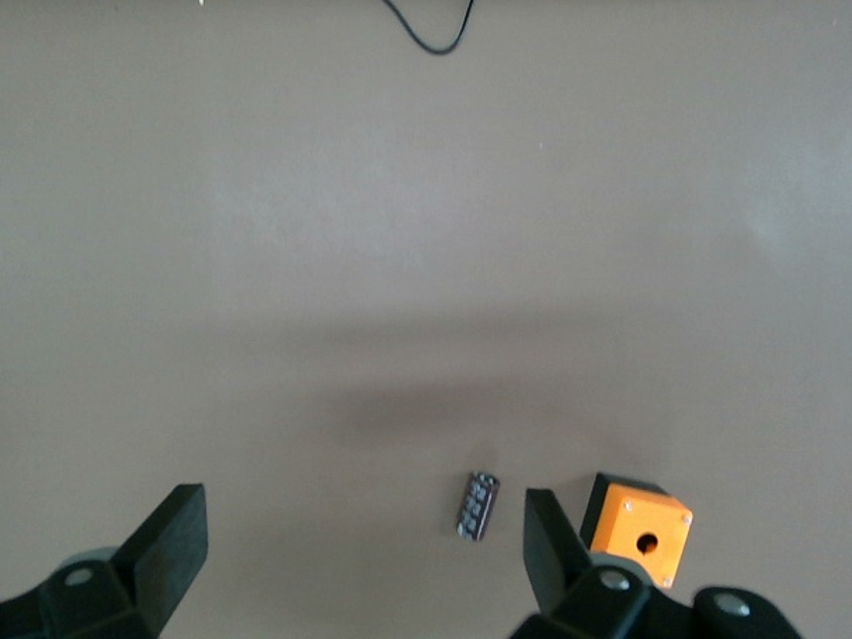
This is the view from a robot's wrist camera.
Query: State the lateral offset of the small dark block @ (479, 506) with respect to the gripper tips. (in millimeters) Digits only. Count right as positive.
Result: +87
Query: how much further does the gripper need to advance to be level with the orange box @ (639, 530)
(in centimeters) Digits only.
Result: 32.6
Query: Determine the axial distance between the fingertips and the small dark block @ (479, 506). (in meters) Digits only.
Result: 0.357
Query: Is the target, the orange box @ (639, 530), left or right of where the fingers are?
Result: right
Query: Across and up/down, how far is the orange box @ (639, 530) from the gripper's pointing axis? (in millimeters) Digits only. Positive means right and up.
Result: (+235, -194)
